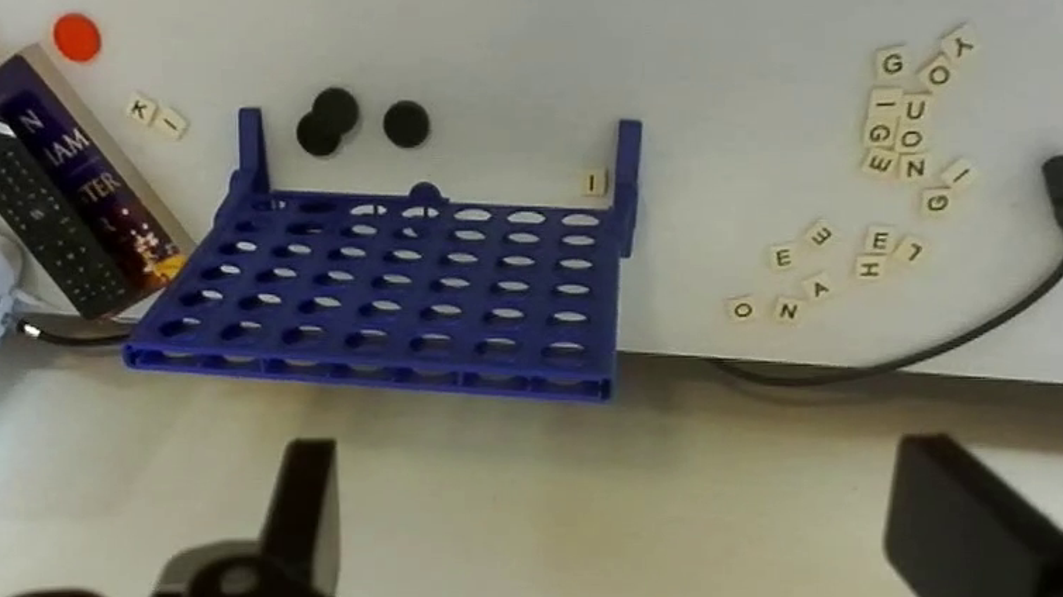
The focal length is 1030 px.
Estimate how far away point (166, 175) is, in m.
0.775
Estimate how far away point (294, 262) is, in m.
0.637
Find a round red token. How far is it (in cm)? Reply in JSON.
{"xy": [78, 35], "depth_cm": 72.4}
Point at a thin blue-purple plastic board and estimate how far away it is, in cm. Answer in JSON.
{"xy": [397, 292], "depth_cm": 60.3}
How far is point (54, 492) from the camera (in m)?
0.734
